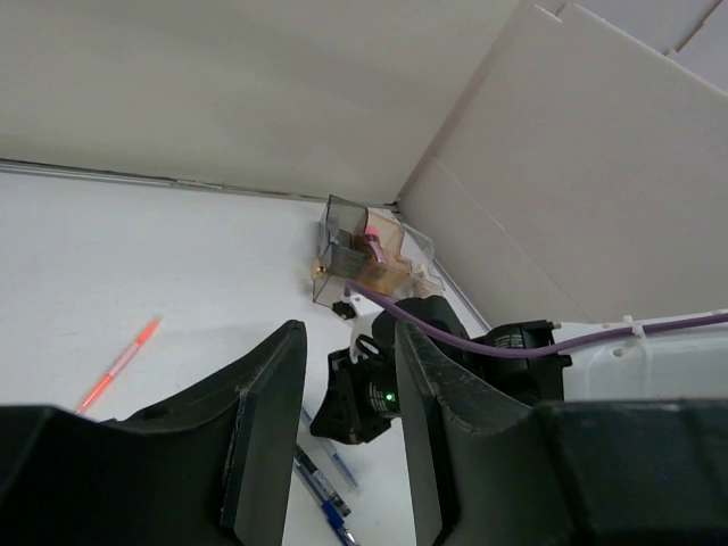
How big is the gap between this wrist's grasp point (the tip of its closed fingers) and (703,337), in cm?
33.7

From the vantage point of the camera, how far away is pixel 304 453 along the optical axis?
505 millimetres

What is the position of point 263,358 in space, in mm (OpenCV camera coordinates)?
(-24, 19, 105)

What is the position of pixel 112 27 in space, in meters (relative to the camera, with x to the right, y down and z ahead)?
(-0.321, -0.317, 0.554)

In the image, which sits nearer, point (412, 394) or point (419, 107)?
point (412, 394)

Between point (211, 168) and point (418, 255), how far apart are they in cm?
46.3

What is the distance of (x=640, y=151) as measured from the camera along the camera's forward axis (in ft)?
2.44

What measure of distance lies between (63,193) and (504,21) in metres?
0.85

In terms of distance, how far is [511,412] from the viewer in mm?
72

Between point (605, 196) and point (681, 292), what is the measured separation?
0.671 ft

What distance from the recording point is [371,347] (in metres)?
0.46

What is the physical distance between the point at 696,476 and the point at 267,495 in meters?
0.08

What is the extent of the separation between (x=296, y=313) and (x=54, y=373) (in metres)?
0.31

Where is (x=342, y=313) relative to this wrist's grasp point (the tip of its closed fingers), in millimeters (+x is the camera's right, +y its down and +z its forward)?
(-20, 20, 330)

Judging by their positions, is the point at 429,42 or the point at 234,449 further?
the point at 429,42

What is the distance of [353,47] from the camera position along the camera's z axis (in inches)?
29.64

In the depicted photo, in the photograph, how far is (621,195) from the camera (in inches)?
30.27

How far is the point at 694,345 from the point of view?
1.123ft

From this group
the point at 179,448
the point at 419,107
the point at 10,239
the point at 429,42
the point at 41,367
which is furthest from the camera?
the point at 419,107

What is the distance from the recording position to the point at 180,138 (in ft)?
2.34

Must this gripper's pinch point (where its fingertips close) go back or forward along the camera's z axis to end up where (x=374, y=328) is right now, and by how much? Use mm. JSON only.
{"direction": "forward", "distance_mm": 256}

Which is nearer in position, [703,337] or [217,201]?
[703,337]

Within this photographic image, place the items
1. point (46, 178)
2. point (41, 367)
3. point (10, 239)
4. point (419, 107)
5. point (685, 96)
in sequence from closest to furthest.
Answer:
point (41, 367) < point (10, 239) < point (46, 178) < point (685, 96) < point (419, 107)

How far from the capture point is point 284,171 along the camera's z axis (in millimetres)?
879

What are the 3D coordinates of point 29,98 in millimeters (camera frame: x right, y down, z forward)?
(-433, -232, 564)

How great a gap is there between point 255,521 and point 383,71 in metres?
0.86

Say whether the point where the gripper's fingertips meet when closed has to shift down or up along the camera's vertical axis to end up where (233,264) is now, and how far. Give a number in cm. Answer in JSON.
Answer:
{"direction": "up", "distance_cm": 3.9}
